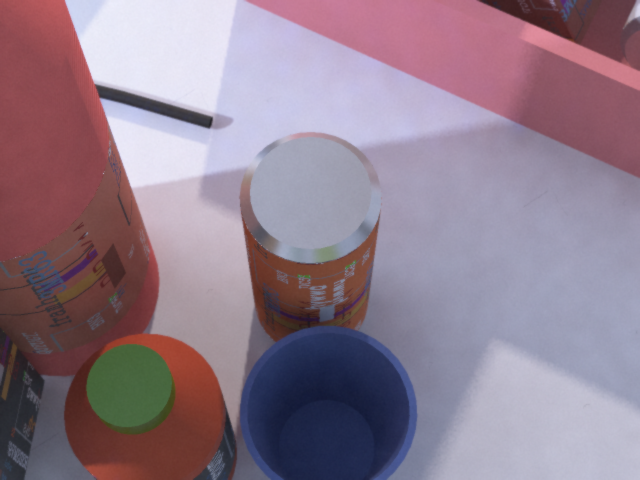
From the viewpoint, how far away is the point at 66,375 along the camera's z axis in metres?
0.57

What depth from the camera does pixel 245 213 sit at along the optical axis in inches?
18.01

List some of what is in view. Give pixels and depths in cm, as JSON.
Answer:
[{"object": "bottle", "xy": [149, 413], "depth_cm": 43.2}, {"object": "cup", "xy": [328, 407], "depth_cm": 56.1}]

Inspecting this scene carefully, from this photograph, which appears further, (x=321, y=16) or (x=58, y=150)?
(x=321, y=16)

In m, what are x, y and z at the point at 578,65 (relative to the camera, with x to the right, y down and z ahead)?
(0.114, -0.077, 0.545)

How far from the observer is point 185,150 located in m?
0.61

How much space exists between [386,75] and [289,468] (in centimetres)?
20.5

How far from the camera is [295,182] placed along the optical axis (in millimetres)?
459

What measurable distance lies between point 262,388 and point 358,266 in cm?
6.9

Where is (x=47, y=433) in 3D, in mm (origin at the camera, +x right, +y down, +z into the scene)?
(-124, 88, 561)

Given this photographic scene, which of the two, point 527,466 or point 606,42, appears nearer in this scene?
point 527,466

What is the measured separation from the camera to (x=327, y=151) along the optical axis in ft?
1.52

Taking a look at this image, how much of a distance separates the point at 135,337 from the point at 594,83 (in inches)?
9.18

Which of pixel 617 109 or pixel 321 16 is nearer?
pixel 617 109

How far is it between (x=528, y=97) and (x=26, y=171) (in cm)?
28.7

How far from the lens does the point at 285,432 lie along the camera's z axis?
0.56 meters

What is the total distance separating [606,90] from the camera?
55.2 centimetres

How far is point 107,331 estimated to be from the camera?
21.10 inches
